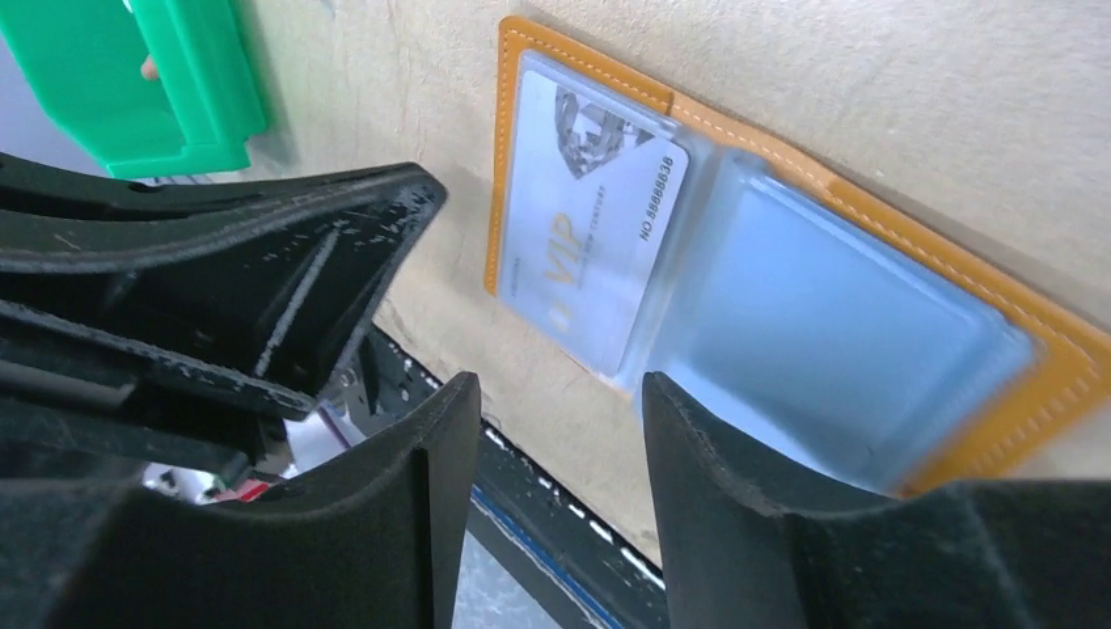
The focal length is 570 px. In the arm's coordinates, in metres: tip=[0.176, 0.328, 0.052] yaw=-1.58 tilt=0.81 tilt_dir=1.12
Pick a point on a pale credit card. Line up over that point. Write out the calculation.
Pale credit card: pixel (595, 173)
Where the gripper would land: (634, 332)
Error right in the picture ≈ -0.016 m
Error up in the picture ≈ 0.045 m
Picture right, in the arm's axes = (cos(yaw), sin(yaw)) = (cos(-1.58), sin(-1.58)) = (-0.009, -1.000)
Picture up, in the arm's axes = (-sin(yaw), cos(yaw)) = (1.000, -0.009)
Move = error right × picture right + error up × picture up = -0.016 × (-0.009, -1.000) + 0.045 × (1.000, -0.009) = (0.045, 0.016) m
Goal = tip + move = (0.176, 0.328) + (0.045, 0.016) = (0.221, 0.344) m
Length of the move = √(0.045² + 0.016²) = 0.048 m
Lined up before moving (within 0.02 m)? 0.048 ≥ 0.02, so no
